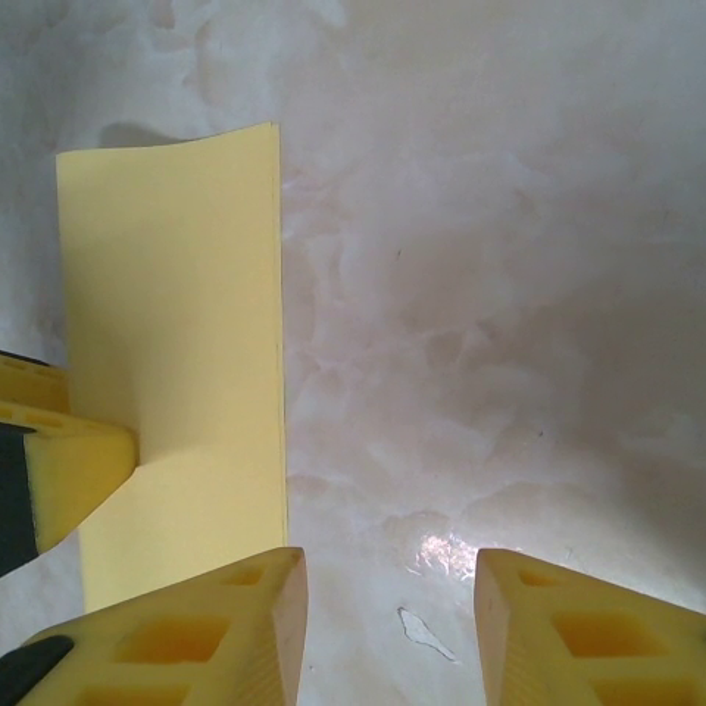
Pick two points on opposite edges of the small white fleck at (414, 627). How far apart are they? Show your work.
Real size ≈ 1.5 cm
Endpoints: (397, 610), (445, 658)
Apparent size = √((445 - 397)² + (658 - 610)²) = 68 px
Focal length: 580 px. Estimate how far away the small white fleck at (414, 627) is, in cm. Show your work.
Depth = focal length · real size / apparent size = 580 · 1.5 / 68 = 12.8 cm
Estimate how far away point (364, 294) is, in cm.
13.6
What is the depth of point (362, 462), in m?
0.14
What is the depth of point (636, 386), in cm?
10.0
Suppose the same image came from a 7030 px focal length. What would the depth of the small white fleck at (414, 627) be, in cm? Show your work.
Depth = focal length · real size / apparent size = 7030 · 1.5 / 68 = 155.1 cm
